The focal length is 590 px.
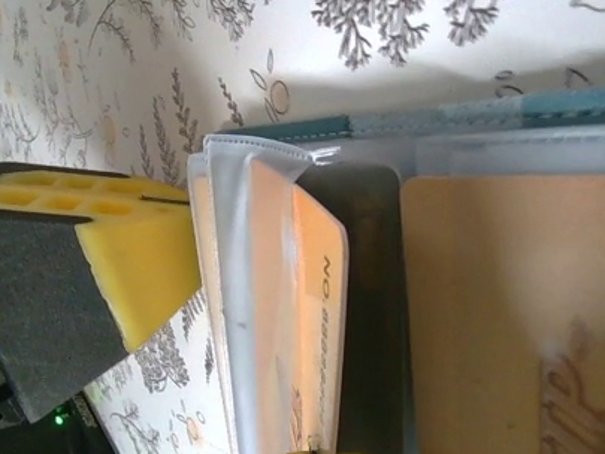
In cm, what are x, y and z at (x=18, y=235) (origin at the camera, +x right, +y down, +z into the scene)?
(-6.5, 0.2, 13.4)

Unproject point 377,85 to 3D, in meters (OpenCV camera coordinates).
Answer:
(0.014, -0.026, 0.108)

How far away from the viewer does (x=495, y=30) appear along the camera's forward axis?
0.09m

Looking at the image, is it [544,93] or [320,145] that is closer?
[544,93]

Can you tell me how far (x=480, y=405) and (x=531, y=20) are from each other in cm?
5.4

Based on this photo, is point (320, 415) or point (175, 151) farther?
point (175, 151)

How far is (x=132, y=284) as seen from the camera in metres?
0.14

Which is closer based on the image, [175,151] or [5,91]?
[175,151]

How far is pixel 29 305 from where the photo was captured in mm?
140

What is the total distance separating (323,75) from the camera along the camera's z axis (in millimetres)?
120

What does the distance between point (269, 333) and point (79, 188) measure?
0.253 feet

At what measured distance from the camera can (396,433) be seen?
9.9 cm

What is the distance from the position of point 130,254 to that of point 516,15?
0.10 metres

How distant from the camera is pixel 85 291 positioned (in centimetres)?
14.0

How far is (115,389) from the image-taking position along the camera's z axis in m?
0.31

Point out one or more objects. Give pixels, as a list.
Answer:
- clear sleeve (263, 306)

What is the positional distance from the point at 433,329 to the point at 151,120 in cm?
14.2

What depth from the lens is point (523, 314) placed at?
0.07 meters
